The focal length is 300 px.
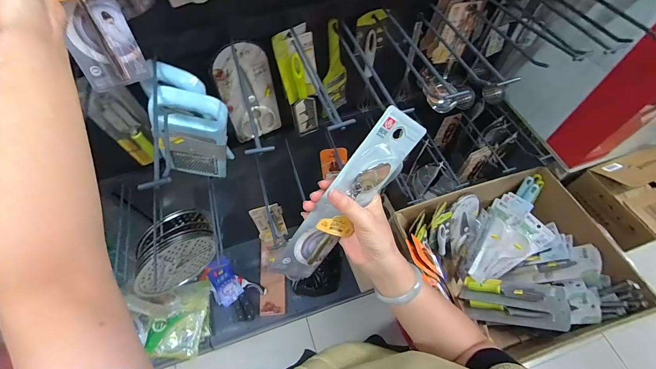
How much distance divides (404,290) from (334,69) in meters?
0.527

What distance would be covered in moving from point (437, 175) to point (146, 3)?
723mm

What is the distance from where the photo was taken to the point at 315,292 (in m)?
1.250

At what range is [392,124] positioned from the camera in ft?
1.022

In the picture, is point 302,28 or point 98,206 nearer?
point 98,206

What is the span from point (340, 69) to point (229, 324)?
1085 mm

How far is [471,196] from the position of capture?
2.834ft

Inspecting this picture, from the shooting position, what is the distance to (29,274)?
0.765ft

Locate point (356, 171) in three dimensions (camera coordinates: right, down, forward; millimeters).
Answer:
(32, -15, 330)

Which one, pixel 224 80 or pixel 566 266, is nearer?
pixel 224 80

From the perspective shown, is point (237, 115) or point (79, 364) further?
point (237, 115)

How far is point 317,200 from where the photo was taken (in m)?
0.341

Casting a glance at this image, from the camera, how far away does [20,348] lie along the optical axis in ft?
0.737

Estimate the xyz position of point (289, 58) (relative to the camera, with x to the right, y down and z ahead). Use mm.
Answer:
(-78, -255, 612)

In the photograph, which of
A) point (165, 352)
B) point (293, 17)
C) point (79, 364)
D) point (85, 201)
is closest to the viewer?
point (79, 364)

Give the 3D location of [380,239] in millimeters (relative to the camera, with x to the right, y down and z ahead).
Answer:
(59, 63, 341)

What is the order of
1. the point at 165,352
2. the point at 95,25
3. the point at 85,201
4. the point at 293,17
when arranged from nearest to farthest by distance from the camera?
the point at 85,201, the point at 95,25, the point at 293,17, the point at 165,352

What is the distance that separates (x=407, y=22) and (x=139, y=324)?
1.423 meters

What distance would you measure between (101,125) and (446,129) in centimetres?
89.1

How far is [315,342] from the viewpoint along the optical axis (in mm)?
1306

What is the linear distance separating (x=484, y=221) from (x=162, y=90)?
88.6 cm

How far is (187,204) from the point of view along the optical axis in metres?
1.534

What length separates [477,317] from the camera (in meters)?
0.882
